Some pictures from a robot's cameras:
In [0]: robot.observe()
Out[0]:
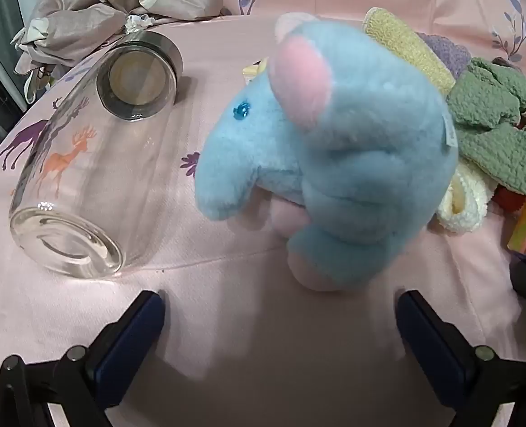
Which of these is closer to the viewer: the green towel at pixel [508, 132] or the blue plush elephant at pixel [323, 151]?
the blue plush elephant

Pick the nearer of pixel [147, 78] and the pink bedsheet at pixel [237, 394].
the pink bedsheet at pixel [237, 394]

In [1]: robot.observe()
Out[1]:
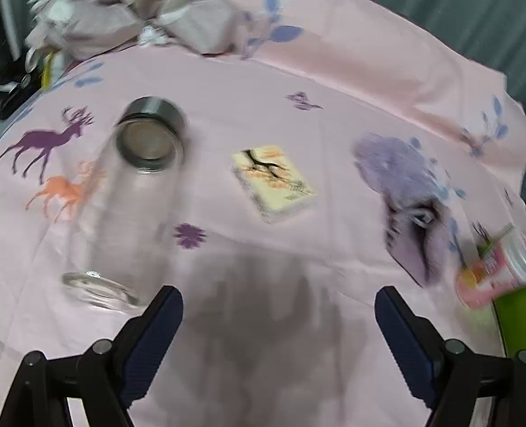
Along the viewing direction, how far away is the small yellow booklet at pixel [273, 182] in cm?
approximately 24.3cm

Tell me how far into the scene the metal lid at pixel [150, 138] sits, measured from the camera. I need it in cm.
approximately 21.8cm

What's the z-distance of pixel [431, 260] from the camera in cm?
approximately 23.4cm

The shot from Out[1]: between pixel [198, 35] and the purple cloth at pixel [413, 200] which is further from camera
pixel [198, 35]

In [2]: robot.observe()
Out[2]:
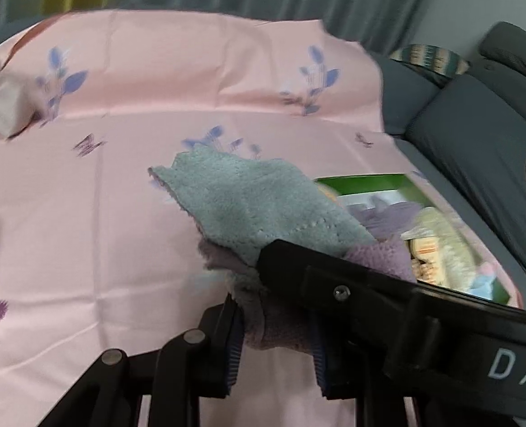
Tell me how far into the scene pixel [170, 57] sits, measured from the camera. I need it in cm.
approximately 47.4cm

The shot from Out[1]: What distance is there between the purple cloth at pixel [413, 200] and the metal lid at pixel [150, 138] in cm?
approximately 25.9cm

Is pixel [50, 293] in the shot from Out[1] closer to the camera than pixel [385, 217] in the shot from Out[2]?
yes

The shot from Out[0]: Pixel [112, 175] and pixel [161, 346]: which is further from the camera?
pixel [112, 175]

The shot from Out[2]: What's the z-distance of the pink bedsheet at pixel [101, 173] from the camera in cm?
approximately 33.8cm

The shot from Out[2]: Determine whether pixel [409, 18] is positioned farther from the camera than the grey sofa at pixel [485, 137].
yes

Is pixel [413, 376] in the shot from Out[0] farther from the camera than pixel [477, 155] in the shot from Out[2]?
no

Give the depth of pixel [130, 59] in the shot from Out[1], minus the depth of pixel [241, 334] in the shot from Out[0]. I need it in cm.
24.5cm

